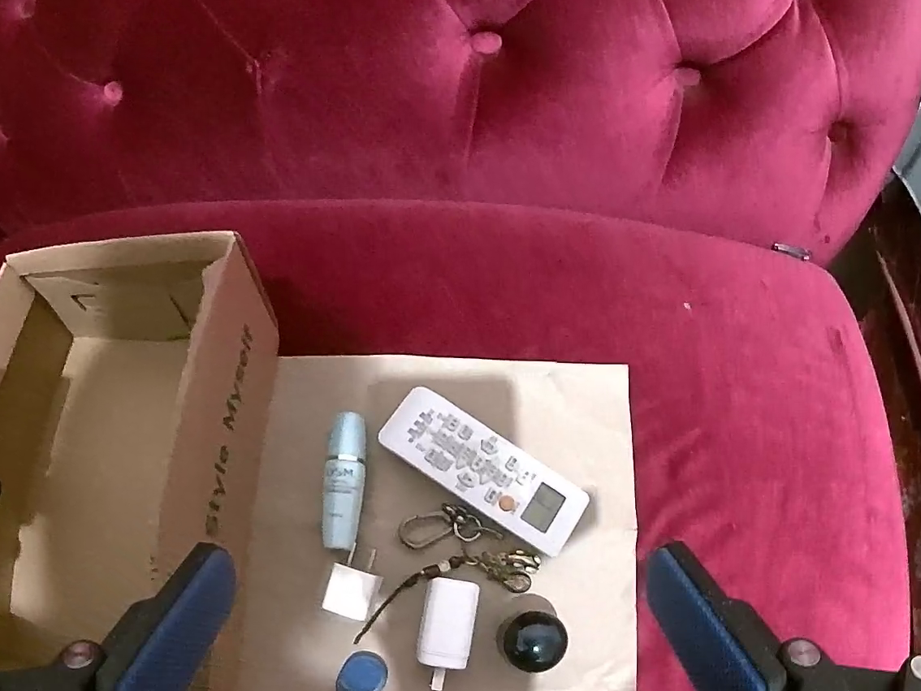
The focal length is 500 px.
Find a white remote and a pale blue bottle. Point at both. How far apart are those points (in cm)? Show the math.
White remote: at (486, 468), depth ≈ 29.5 cm
Pale blue bottle: at (343, 480), depth ≈ 28.9 cm
Difference across the image ≈ 8.5 cm
Depth difference = 29.5 − 28.9 = 0.6 cm
Distance = √(difference across the image² + depth difference²) = √(8.5² + 0.6²) = 8.5 cm
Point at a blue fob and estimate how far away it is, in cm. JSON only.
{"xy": [363, 673], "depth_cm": 25.5}
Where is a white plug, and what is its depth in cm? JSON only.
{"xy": [349, 588], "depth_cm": 26.2}
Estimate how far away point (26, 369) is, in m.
0.28
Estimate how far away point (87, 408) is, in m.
0.32
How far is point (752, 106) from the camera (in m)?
0.31
